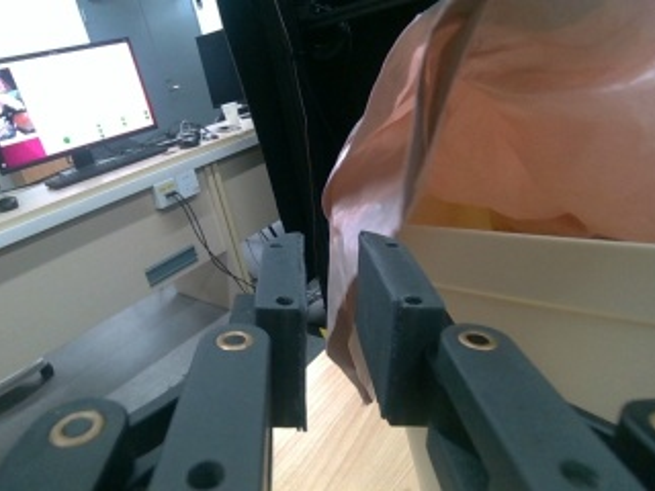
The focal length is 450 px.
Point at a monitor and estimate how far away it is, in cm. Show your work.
Pixel: (56, 101)
Edge pixels: (47, 52), (63, 153)
Span in pixels = √((63 - 47)² + (153 - 52)²) = 102 px
Real span ≈ 34.1 cm
Distance from the camera = focal length · real span / span in pixels = 450 · 34.1 / 102 = 150.4 cm
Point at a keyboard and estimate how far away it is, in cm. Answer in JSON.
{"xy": [72, 176], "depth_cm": 151.5}
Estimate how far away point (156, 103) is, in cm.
504.8
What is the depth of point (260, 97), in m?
1.435
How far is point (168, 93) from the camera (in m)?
5.147
